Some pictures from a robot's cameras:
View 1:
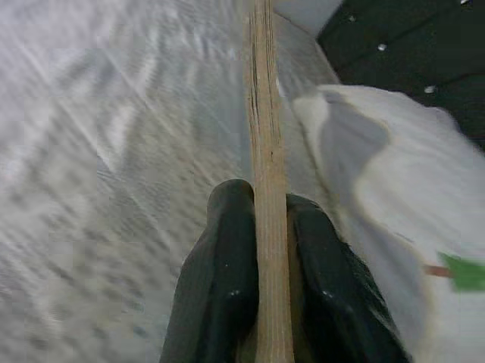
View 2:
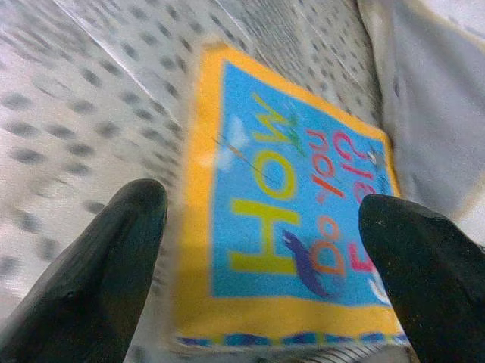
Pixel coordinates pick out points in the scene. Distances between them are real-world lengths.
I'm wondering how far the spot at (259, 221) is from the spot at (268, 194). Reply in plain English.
The spot at (268, 194) and the spot at (259, 221) are 1.6 cm apart.
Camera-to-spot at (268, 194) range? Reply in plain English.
The range from the camera to the spot at (268, 194) is 15.5 cm.
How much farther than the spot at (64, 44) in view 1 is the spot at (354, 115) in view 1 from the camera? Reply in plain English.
Subtracting the depth of the spot at (64, 44) in view 1 from that of the spot at (354, 115) in view 1 gives 13.5 cm.
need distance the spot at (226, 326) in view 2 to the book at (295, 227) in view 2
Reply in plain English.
The spot at (226, 326) in view 2 and the book at (295, 227) in view 2 are 5.8 cm apart.
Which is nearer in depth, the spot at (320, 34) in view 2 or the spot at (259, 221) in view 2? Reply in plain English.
In the depth comparison of the spot at (320, 34) in view 2 and the spot at (259, 221) in view 2, the closer one is the spot at (259, 221) in view 2.
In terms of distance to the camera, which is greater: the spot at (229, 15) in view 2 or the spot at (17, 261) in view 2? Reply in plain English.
Checking the spot at (229, 15) in view 2 against the spot at (17, 261) in view 2, the farther from the camera turns out to be the spot at (229, 15) in view 2.
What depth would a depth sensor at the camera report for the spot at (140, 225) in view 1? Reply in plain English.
As far as I can tell, the spot at (140, 225) in view 1 is 25.7 cm from the camera.
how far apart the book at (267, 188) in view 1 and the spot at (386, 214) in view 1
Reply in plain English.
Going straight from the book at (267, 188) in view 1 to the spot at (386, 214) in view 1 covers 32.5 cm.
